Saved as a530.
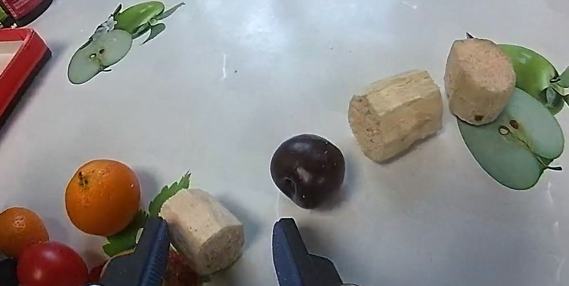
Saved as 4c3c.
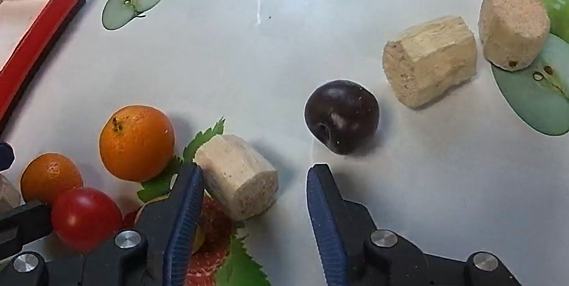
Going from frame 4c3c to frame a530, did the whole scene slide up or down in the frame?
down
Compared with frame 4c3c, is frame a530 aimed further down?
no
